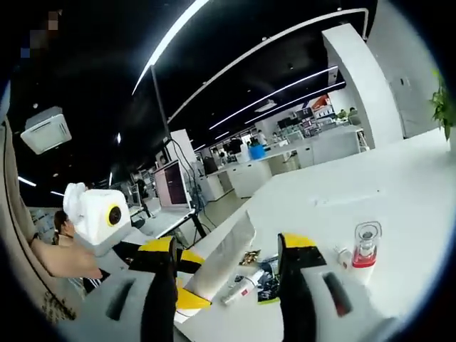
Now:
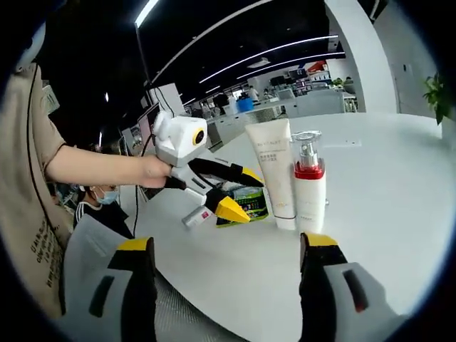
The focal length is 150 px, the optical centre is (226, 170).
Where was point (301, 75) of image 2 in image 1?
[307, 114]
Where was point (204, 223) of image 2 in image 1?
[242, 300]
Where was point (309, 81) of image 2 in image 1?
[314, 118]
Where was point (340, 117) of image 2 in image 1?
[356, 160]
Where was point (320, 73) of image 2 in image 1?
[324, 108]
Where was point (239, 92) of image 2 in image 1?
[248, 137]
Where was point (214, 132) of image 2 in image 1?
[226, 181]
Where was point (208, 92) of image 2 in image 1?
[217, 138]
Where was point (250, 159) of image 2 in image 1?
[278, 222]
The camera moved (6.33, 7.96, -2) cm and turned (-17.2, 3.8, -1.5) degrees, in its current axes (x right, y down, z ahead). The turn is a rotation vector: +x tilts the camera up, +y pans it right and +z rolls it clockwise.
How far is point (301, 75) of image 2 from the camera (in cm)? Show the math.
Match in image 1: (307, 114)
Lens distortion: too large to triangulate
Depth ≈ 371.1 cm
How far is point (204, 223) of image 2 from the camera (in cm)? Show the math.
Match in image 1: (242, 300)
Lens distortion: too large to triangulate
Depth ≈ 33.4 cm
